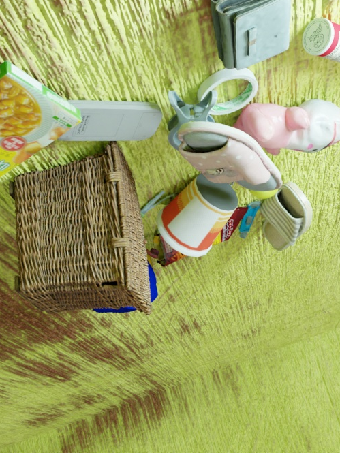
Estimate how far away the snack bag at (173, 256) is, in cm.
138.4
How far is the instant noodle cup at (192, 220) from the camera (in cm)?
119.1
